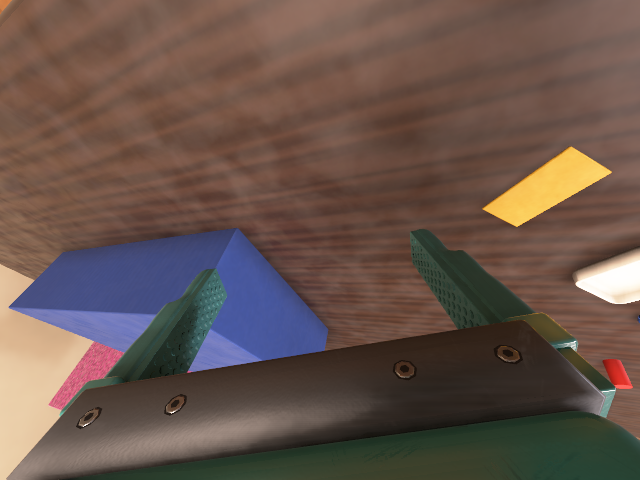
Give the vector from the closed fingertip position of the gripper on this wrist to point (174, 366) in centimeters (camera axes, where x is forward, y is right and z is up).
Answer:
(-4.9, -5.4, -3.5)

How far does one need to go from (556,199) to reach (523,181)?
0.034 metres

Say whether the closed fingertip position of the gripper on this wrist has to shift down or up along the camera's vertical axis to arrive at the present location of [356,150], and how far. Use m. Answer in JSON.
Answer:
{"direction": "up", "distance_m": 0.087}

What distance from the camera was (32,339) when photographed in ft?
3.314

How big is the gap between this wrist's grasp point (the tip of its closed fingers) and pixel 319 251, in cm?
18.3

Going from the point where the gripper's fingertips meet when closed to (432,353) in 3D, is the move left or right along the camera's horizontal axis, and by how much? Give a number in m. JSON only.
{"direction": "right", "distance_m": 0.028}

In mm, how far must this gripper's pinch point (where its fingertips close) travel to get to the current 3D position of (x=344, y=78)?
125

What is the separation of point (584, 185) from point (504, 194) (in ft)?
0.162

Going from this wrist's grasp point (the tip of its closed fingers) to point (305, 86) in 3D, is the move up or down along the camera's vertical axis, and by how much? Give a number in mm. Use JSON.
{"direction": "up", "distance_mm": 121}

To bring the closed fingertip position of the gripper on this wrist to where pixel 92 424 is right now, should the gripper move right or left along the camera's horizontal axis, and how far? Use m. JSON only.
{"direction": "left", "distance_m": 0.046}

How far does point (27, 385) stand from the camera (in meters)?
0.988

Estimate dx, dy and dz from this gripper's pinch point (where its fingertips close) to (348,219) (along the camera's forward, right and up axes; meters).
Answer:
(0.126, 0.034, 0.036)

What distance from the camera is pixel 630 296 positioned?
264 millimetres

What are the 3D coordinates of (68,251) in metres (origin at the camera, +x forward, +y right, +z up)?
(0.510, -0.488, -0.022)

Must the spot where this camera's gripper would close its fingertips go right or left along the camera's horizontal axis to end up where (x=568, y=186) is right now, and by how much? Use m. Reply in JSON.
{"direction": "right", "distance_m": 0.190}

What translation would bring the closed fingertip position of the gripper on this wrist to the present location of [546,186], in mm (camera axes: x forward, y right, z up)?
(49, 176, 55)

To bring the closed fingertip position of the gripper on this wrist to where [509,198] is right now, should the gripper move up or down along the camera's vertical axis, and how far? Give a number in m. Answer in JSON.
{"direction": "up", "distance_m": 0.048}

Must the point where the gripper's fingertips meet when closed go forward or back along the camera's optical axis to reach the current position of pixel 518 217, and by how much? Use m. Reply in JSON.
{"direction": "forward", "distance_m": 0.076}

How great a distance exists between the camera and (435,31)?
14.6cm

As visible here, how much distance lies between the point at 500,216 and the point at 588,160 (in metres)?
0.066
